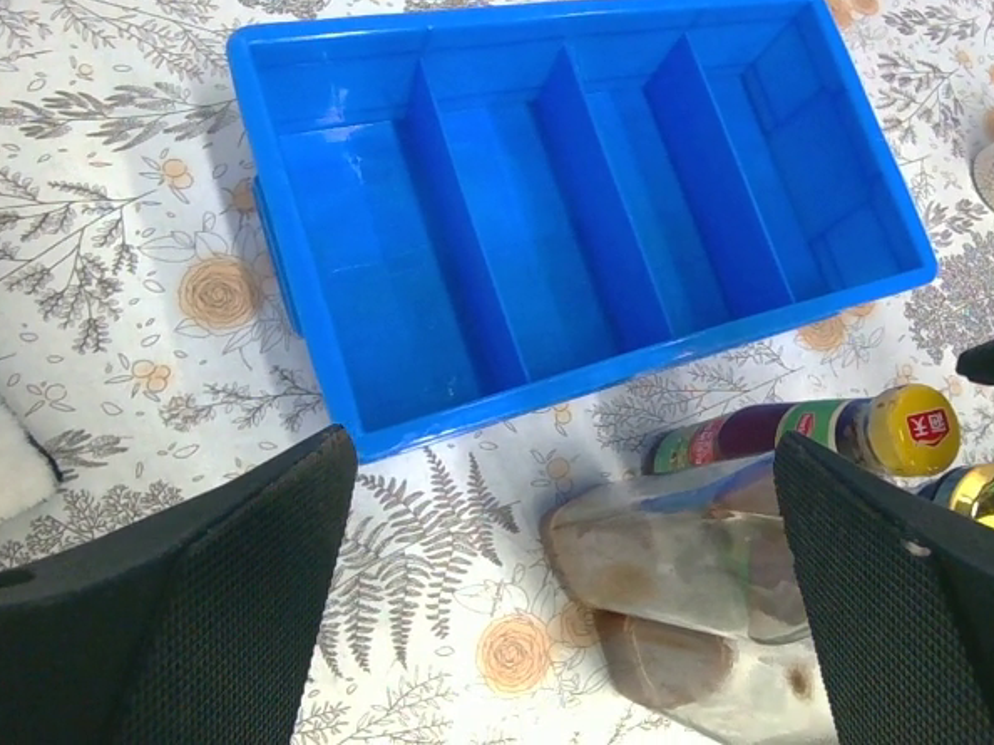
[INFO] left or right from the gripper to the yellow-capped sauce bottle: Right.
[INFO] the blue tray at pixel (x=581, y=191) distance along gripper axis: 10.3 in.
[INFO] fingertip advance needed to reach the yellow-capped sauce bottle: 2.2 in.
